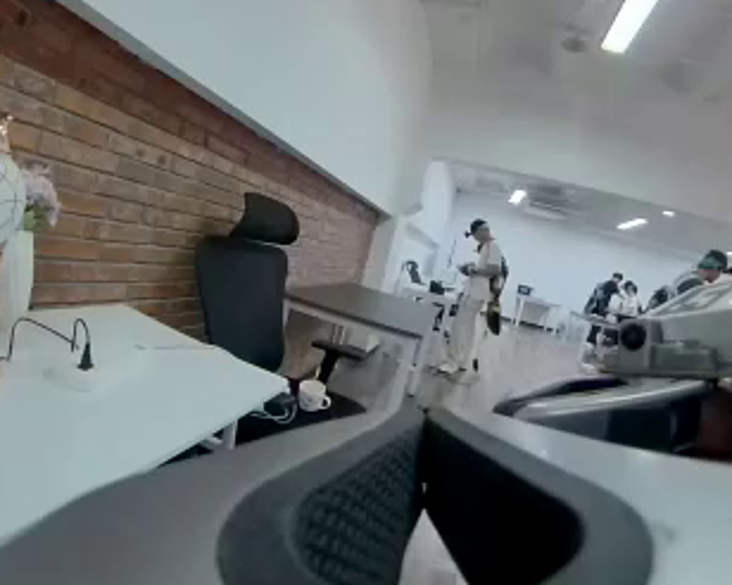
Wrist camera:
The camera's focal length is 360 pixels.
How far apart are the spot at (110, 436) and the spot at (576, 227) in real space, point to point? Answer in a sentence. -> From the spot at (110, 436) to the spot at (576, 227) it is 195.5 inches.
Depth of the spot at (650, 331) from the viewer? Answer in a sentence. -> The range from the camera to the spot at (650, 331) is 7.1 inches.
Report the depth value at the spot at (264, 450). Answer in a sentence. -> Along the camera's viewing axis, the spot at (264, 450) is 3.4 inches out.
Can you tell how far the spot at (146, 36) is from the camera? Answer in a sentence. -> The spot at (146, 36) lies at roughly 26.3 inches from the camera.
